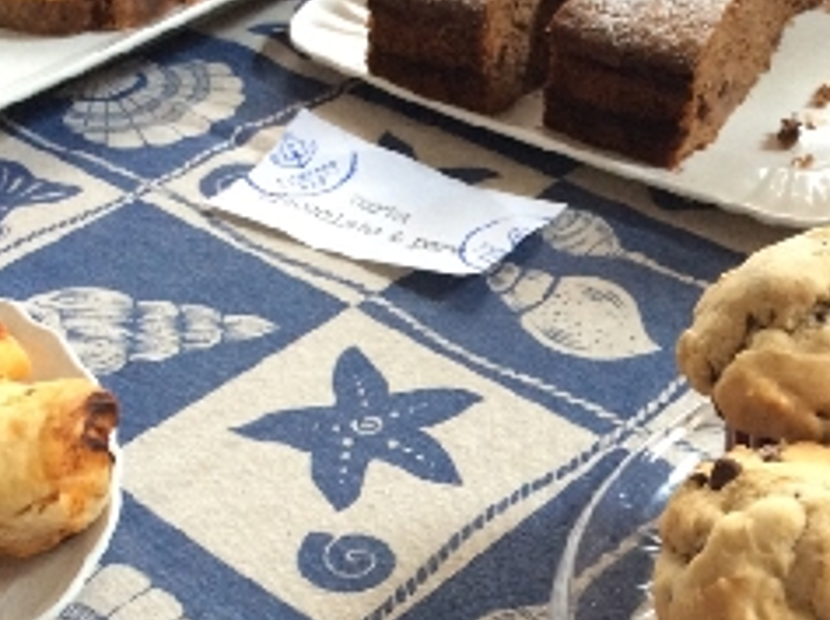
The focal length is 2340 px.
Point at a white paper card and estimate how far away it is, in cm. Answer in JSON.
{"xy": [379, 204], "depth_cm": 74.4}
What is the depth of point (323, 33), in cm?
82.1
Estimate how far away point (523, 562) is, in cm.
62.3
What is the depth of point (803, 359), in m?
0.574
